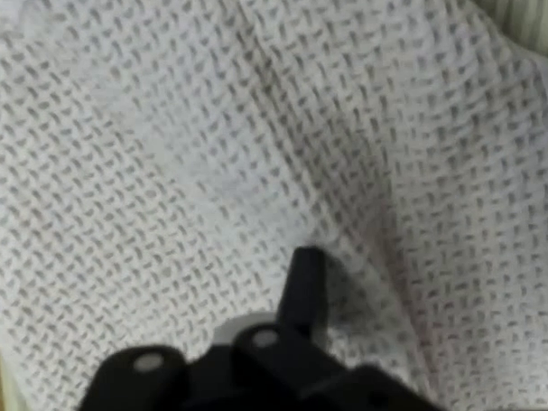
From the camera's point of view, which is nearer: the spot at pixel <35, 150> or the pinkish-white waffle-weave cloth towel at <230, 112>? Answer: pinkish-white waffle-weave cloth towel at <230, 112>
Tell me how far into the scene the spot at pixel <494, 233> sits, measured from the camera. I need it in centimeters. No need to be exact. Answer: 15
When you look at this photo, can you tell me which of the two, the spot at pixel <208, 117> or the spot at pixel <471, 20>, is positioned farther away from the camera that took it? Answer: spot at pixel <208, 117>
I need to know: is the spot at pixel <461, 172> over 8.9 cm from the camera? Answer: yes
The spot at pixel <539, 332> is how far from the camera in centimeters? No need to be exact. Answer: 16
